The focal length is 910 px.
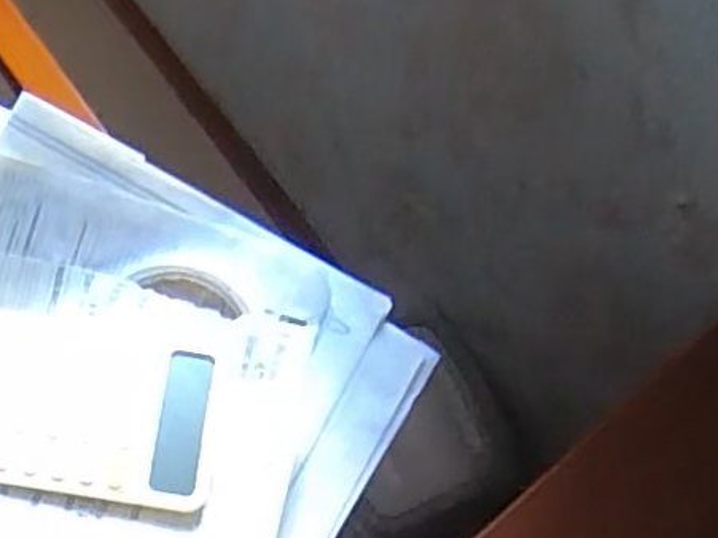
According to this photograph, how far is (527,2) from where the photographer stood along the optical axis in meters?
0.601

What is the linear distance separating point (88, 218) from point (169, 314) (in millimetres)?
66

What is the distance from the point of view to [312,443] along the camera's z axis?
46.8 centimetres

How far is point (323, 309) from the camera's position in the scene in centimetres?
48.4

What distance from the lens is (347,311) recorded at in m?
0.488

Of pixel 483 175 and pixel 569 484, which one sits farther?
pixel 483 175

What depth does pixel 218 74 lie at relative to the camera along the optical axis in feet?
4.174

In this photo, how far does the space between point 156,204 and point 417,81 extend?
33.8 centimetres

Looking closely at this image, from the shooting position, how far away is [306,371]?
0.472m

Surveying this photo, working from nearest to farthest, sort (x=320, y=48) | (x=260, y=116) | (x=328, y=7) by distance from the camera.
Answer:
(x=328, y=7) → (x=320, y=48) → (x=260, y=116)

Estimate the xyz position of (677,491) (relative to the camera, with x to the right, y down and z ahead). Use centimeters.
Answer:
(16.5, 11.6, 50.8)

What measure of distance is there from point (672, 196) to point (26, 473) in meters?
0.407

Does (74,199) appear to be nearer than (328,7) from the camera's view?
Yes

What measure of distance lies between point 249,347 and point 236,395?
26 mm

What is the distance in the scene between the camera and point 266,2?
1063 mm

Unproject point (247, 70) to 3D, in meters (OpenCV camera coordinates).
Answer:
(-0.150, -0.268, 1.210)

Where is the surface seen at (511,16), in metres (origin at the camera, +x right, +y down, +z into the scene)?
(0.102, -0.170, 0.625)

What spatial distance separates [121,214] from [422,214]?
1.672 ft

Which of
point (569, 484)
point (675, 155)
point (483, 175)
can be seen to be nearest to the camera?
point (569, 484)

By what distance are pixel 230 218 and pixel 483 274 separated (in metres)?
0.453

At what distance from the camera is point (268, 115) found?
4.057 feet

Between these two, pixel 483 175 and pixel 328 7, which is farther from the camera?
pixel 328 7

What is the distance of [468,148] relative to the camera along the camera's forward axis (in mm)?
788
